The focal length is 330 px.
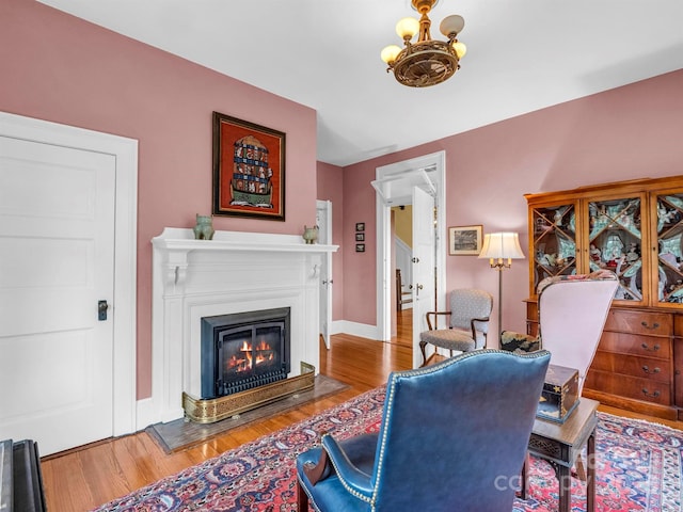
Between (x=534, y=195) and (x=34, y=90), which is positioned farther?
(x=534, y=195)

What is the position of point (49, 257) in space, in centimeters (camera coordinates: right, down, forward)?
(-190, 1, 214)

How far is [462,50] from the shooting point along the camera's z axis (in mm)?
1984

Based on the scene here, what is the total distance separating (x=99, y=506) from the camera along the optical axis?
1696mm

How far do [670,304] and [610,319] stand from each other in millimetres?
414

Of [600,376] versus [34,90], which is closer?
[34,90]

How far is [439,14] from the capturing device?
219 cm

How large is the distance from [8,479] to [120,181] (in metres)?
2.03

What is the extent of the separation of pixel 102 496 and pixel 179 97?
2739 mm

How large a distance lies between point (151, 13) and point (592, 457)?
145 inches

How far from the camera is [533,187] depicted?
3633 mm

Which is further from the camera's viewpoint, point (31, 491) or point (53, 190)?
point (53, 190)

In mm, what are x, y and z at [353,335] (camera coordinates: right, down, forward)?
(204, 1321, 5469)

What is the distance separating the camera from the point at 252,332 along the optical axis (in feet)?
9.51

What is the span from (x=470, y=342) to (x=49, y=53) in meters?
4.10

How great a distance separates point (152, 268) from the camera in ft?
8.25

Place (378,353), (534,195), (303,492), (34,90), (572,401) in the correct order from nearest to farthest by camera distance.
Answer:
1. (303,492)
2. (572,401)
3. (34,90)
4. (534,195)
5. (378,353)

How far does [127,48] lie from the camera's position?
2.44 m

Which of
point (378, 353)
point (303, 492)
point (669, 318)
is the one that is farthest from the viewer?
point (378, 353)

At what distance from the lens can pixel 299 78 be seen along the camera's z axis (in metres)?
2.97

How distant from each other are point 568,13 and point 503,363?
2.50 metres

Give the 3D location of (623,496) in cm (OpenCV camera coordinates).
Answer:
(151, 129, 177)

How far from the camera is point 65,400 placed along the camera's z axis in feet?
7.22
